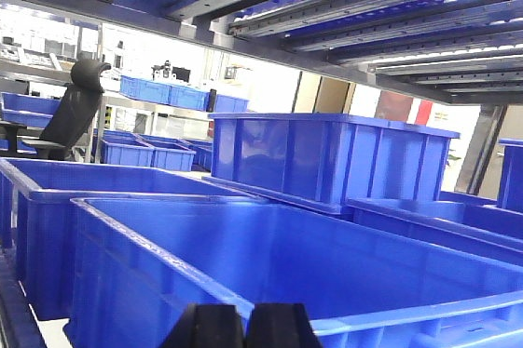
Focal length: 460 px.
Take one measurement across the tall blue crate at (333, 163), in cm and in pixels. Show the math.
Real span ~ 53.3 cm
Endpoints: (213, 163), (445, 163)
Span in the image = 445 - 213 = 232 px
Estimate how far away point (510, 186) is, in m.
1.05
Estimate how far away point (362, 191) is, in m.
0.86
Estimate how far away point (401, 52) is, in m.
1.05
